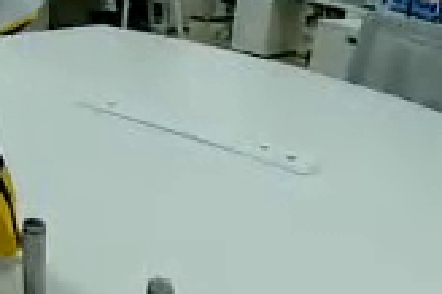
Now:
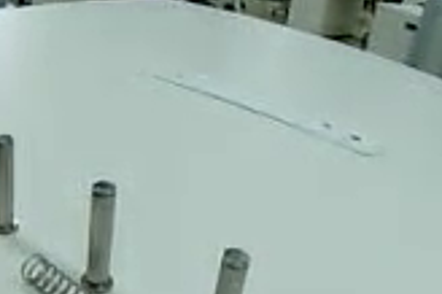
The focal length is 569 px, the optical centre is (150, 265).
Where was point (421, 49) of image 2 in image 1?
[362, 63]
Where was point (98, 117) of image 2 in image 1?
[35, 151]
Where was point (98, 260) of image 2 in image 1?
out of view
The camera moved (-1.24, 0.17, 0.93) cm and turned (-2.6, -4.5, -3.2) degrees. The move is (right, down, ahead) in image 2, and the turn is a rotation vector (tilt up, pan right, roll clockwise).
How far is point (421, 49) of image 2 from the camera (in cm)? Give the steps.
Match in image 1: (362, 63)
Lens distortion: too large to triangulate
Estimated depth ≈ 126.3 cm
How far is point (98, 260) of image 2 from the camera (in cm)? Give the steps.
Match in image 1: out of view, so can't triangulate
Estimated depth ≈ 29.2 cm
